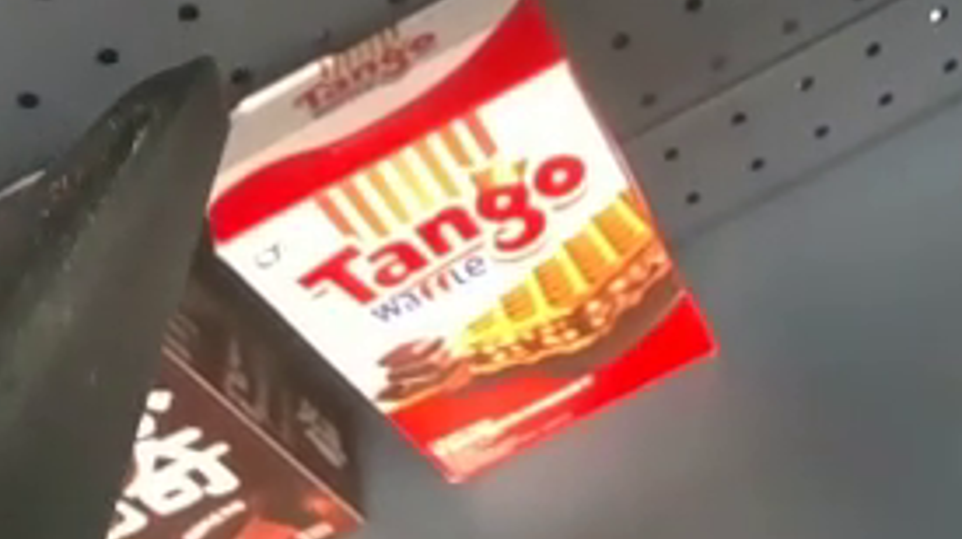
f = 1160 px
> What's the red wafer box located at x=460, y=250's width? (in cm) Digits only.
9.9
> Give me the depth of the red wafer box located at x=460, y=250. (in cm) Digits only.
30.7
